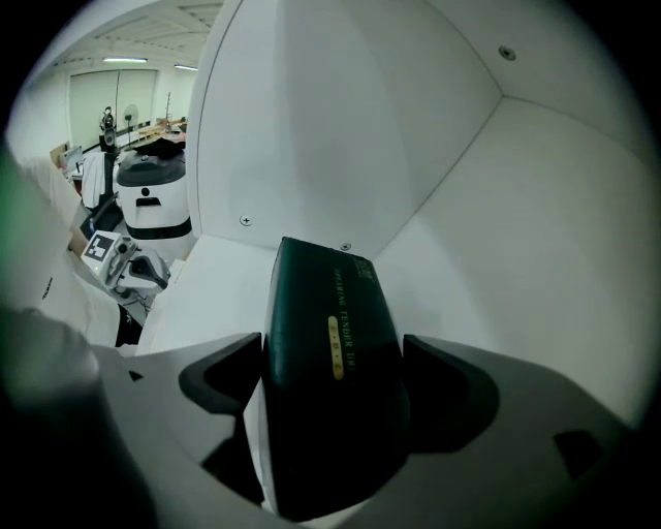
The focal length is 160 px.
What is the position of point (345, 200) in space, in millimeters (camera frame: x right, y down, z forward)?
(15, -65, 156)

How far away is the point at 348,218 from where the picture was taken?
17.3 centimetres

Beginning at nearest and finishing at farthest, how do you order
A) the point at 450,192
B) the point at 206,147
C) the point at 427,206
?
the point at 206,147, the point at 450,192, the point at 427,206

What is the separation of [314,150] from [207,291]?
0.175 metres

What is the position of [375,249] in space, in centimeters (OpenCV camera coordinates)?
(6.3, -1.9, 21.6)

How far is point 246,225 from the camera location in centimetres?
16.1

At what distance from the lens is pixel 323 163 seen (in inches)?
4.91

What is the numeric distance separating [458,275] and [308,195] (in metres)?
0.162

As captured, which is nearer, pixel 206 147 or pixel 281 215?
pixel 206 147

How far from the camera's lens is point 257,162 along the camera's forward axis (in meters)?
0.115

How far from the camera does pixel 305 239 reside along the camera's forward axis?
0.187 metres

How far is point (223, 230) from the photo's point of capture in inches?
6.31

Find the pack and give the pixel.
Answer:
[331,341]

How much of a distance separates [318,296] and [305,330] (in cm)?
2.4

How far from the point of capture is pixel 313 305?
0.325 ft

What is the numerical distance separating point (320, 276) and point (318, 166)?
97 mm

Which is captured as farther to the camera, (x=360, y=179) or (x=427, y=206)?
(x=427, y=206)

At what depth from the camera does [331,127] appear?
0.334 ft
